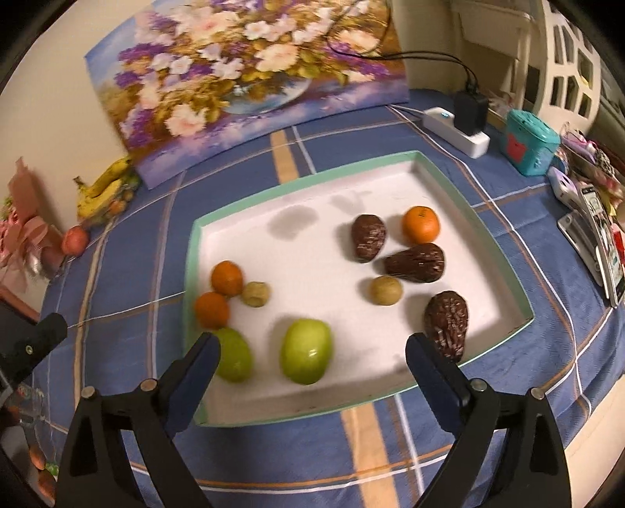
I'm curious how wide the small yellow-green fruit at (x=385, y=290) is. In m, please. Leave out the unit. 0.027
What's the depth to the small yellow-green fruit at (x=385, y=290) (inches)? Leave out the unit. 7.2
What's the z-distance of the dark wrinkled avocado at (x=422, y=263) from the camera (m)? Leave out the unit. 0.182
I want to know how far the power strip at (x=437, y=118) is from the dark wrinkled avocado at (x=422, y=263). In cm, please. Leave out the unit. 28.9
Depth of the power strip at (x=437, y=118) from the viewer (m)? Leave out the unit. 0.295
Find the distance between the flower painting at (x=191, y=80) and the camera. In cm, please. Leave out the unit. 29.3
